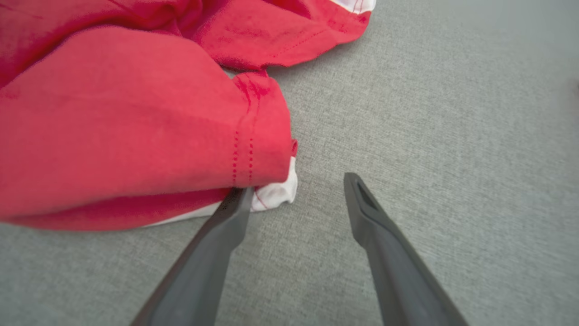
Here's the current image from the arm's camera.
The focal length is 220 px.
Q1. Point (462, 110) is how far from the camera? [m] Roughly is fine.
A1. 0.15 metres from the camera.

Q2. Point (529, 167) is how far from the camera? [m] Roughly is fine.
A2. 0.14 metres from the camera.

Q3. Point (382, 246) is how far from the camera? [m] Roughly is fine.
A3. 0.07 metres from the camera.

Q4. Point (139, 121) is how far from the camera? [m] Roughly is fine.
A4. 0.08 metres from the camera.

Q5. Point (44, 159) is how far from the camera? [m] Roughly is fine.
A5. 0.08 metres from the camera.

